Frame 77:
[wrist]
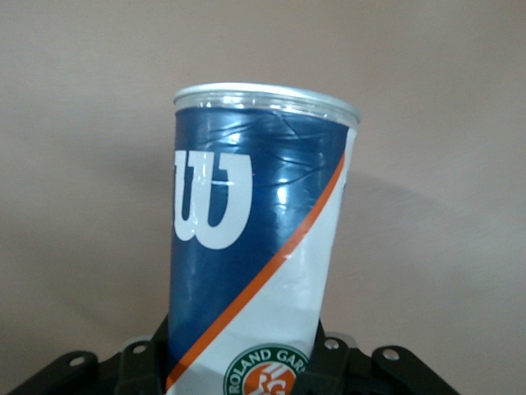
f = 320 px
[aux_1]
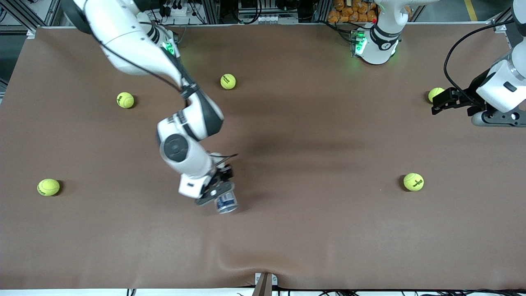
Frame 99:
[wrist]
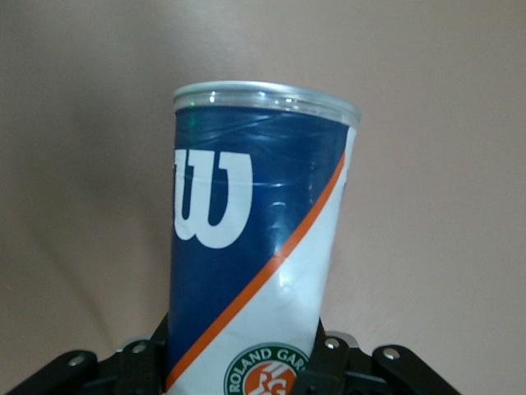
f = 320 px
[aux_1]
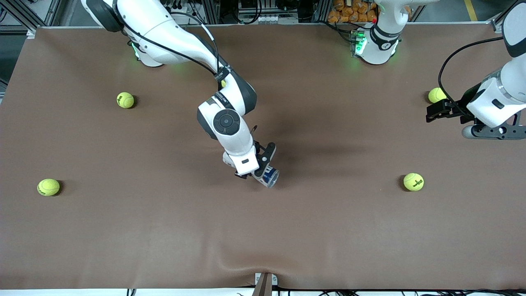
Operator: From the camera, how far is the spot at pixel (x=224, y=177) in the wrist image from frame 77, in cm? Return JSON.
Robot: {"estimate_cm": 8.6}
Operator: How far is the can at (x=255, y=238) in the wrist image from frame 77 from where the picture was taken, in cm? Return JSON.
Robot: {"estimate_cm": 8.8}
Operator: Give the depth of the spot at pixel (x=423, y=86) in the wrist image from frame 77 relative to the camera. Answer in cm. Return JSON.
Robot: {"estimate_cm": 23.0}
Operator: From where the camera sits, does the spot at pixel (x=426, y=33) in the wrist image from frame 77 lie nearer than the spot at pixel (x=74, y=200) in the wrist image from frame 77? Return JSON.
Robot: {"estimate": true}
